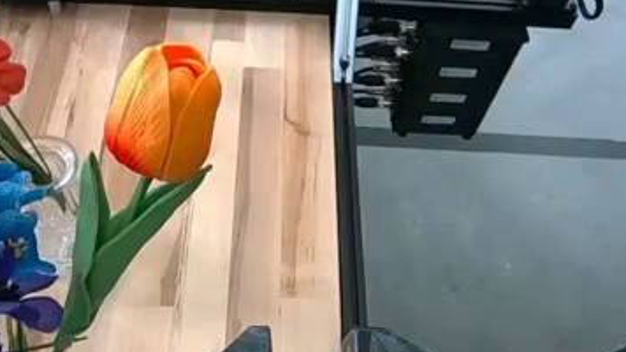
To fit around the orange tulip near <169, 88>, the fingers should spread 3.2 cm.
